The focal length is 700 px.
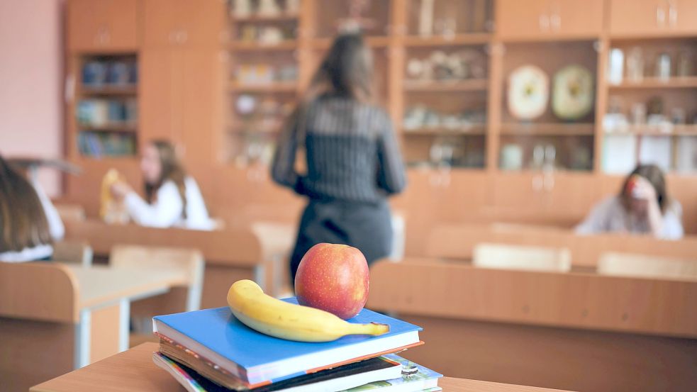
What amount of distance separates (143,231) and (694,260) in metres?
2.13

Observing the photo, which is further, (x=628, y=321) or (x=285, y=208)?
(x=285, y=208)

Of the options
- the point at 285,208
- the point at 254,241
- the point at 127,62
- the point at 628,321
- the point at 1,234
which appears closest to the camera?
the point at 628,321

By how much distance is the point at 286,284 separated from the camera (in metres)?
4.80

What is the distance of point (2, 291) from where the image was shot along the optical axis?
177 cm

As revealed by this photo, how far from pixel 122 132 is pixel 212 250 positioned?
167 inches

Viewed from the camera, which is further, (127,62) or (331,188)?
(127,62)

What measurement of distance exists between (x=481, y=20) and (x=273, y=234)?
284cm

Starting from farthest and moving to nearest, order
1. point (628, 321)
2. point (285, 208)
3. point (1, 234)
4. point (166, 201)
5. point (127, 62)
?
1. point (127, 62)
2. point (285, 208)
3. point (166, 201)
4. point (1, 234)
5. point (628, 321)

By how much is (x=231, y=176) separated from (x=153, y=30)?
154 centimetres

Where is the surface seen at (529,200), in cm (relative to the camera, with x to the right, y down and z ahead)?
(139, 3, 538)

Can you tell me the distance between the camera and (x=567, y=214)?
5090 mm

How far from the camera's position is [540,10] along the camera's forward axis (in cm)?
529

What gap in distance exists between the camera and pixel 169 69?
6.26 metres

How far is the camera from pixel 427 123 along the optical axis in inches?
224

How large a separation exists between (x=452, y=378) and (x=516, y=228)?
3.21 metres

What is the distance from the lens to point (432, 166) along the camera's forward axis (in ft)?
18.7

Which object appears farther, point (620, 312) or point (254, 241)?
point (254, 241)

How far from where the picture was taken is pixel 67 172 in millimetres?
6699

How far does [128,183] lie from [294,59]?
1.89 m

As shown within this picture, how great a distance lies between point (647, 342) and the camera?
63.1 inches

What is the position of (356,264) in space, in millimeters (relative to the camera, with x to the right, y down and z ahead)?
(9, 81, 830)

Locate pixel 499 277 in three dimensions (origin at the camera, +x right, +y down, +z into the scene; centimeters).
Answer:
(37, 20, 171)
